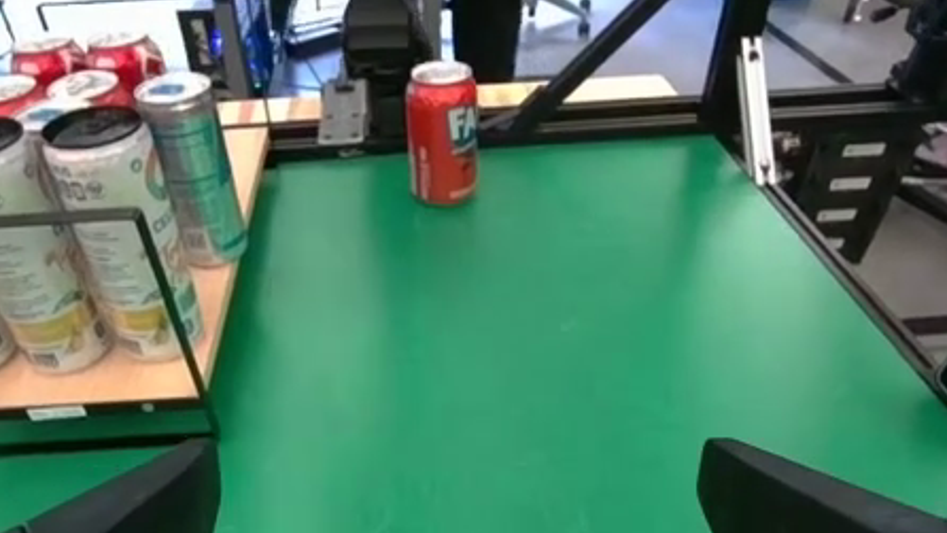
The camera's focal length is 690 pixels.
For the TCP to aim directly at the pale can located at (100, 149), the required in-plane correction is 17.0 cm left and 3.1 cm up.
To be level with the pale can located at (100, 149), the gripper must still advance 28.2 cm.
